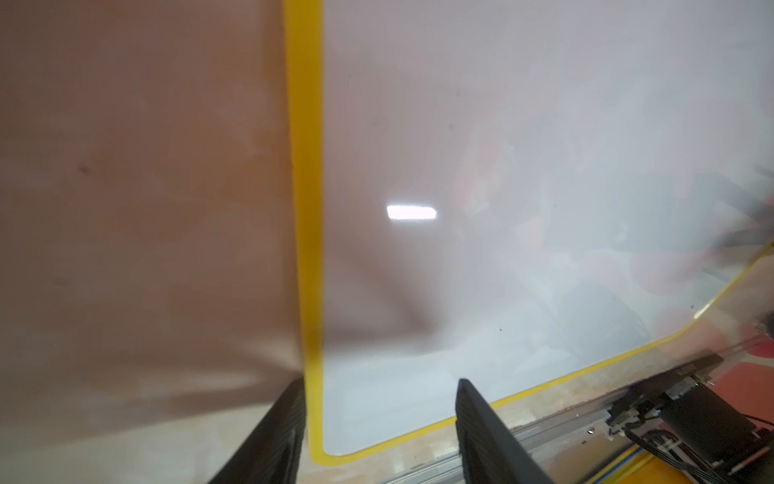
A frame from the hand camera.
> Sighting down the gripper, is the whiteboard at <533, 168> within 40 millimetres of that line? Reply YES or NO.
NO
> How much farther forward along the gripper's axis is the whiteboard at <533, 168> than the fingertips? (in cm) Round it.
~1 centimetre
